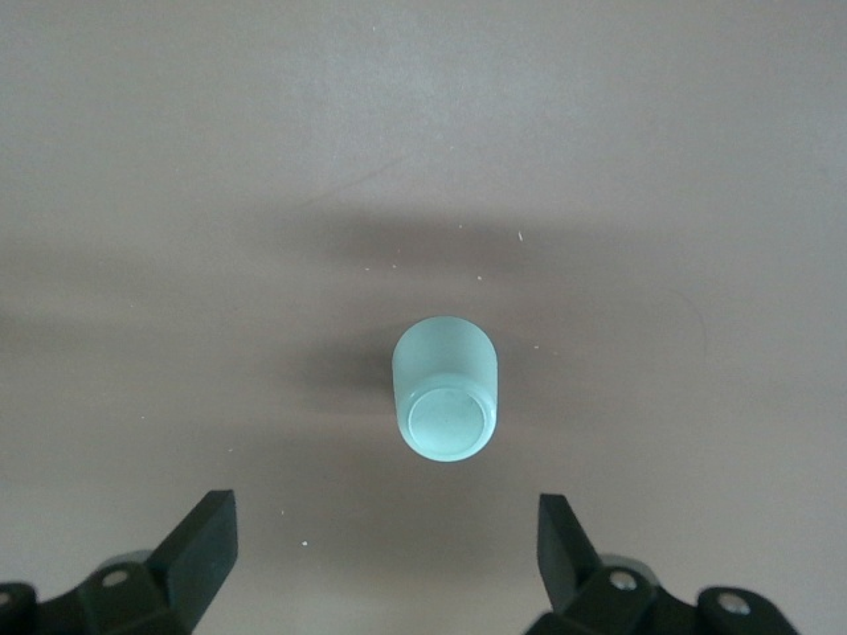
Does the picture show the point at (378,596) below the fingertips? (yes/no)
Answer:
Yes.
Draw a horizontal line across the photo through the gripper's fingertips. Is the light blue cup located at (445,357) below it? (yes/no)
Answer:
No.
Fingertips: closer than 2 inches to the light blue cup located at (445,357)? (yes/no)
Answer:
No.
